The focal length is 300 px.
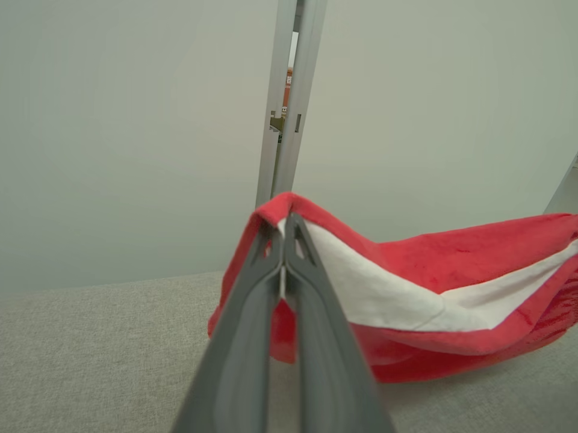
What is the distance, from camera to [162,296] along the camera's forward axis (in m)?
0.289

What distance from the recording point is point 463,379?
0.831 ft

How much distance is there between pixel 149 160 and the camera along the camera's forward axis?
49.6 cm

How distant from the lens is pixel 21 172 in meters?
0.436

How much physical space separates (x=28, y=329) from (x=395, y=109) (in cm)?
67.2

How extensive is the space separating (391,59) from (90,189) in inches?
23.90

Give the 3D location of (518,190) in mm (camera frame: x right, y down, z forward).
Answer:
(700, -79, 910)

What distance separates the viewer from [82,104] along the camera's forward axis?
0.422 meters

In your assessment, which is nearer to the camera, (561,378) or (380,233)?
(561,378)

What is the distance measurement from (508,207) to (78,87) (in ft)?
3.741

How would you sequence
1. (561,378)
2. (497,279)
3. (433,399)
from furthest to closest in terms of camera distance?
1. (561,378)
2. (433,399)
3. (497,279)

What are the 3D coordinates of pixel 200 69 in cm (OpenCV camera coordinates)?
(-14.2, -23.8, 45.6)

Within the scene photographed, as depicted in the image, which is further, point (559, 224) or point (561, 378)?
point (561, 378)

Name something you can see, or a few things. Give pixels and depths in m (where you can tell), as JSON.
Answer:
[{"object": "shorts", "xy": [430, 288]}, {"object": "grey metal post", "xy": [302, 88], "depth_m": 0.532}]

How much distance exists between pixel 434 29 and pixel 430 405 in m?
0.638

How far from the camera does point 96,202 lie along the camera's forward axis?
49.8 centimetres

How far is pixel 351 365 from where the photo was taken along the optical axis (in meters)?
0.059

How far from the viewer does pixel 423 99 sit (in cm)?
63.4
